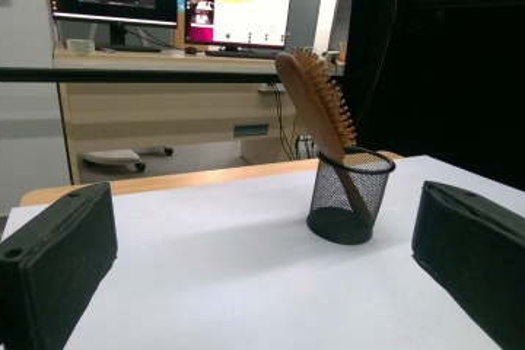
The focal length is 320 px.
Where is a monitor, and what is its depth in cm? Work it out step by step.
Location: (236, 25)
Endpoints: (185, 25), (286, 25)
Span in the image = 286 - 185 = 101 px
True span ~ 59.3 cm
Depth = focal length * true span / span in the image = 320 * 59.3 / 101 = 187.9 cm
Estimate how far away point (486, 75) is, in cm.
124.3
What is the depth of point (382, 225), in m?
0.43
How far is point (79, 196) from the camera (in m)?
0.08
